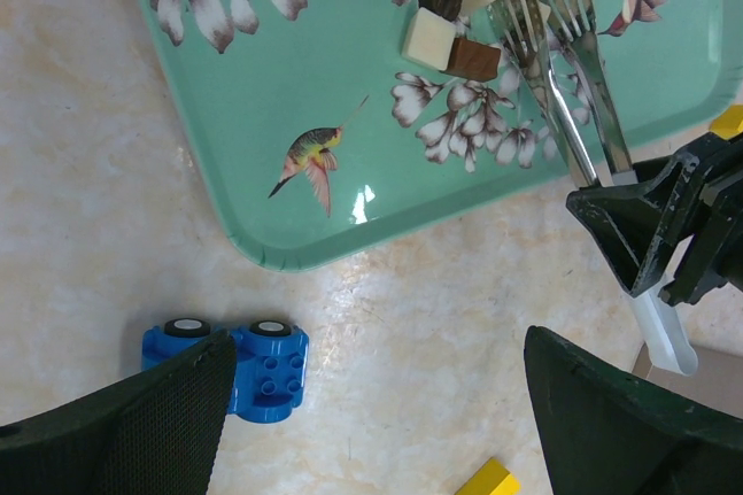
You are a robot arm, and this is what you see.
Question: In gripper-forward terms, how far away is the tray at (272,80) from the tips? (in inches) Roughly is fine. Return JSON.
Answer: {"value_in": 7}

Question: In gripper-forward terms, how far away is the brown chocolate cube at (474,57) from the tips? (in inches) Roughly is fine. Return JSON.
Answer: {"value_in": 9}

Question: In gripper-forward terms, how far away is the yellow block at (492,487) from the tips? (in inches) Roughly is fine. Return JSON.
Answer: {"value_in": 2}

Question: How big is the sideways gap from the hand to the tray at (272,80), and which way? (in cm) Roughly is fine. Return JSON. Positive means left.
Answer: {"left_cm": 6}

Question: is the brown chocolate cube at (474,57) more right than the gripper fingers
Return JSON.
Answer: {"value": true}

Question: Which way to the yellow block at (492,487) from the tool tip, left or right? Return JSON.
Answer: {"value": "right"}

